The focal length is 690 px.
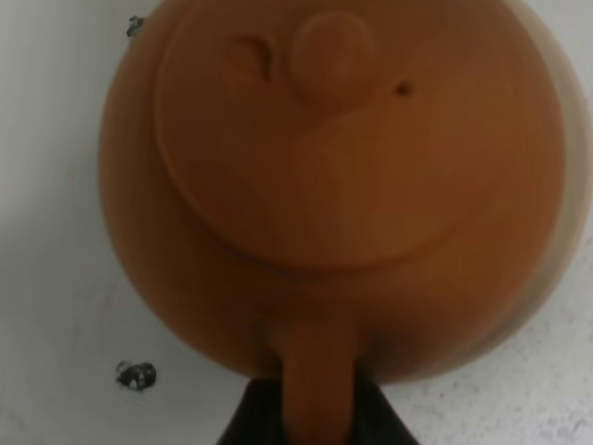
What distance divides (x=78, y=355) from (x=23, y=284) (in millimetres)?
24

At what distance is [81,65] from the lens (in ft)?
0.63

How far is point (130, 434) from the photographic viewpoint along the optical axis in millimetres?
180

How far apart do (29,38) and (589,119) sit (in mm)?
151

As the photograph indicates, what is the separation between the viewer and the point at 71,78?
0.19m

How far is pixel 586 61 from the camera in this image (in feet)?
0.60

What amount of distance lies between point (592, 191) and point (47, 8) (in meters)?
0.15

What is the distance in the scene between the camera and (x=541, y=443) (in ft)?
0.58

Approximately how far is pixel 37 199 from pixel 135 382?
0.06 m

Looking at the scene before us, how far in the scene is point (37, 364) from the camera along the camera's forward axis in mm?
183

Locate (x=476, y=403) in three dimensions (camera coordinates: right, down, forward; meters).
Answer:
(0.046, 0.046, 0.178)

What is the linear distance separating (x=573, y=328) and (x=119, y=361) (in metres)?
0.12

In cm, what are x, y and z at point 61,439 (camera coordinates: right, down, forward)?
(-6.1, 5.6, 18.1)

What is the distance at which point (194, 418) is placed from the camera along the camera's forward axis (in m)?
0.18

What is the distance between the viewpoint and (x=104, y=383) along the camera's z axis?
182mm

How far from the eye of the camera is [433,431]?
17.8 cm

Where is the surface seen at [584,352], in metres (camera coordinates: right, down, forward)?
(0.073, 0.033, 0.178)
